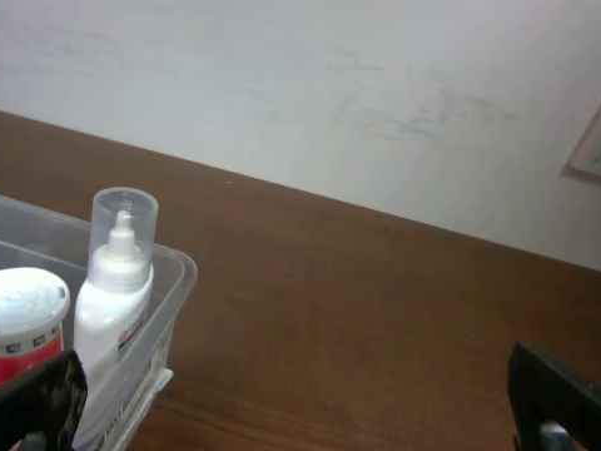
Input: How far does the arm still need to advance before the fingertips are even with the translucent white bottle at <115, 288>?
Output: Roughly 8.6 cm
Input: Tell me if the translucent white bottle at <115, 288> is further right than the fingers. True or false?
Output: False
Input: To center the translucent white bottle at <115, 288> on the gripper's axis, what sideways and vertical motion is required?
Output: 7.7 cm left / 3.4 cm down
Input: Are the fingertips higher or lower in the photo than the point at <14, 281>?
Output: Lower
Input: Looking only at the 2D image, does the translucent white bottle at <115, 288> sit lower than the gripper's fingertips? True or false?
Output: False
